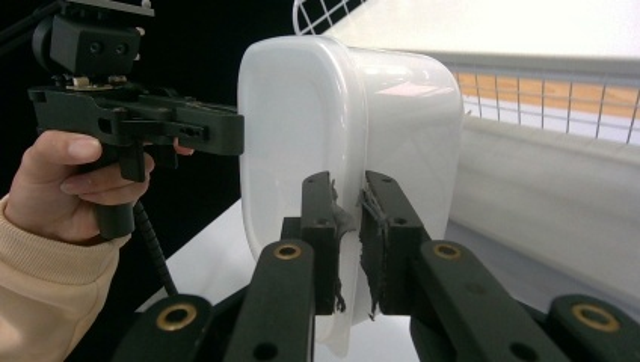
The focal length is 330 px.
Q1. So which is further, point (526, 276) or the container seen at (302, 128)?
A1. point (526, 276)

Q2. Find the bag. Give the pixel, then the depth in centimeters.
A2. Not in frame.

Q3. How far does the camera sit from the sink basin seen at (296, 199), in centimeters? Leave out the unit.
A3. Can't see any sink basin.

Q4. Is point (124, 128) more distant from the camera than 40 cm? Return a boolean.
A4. False

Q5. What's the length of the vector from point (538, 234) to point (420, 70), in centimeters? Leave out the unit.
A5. 23.1

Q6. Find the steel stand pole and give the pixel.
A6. No steel stand pole visible.

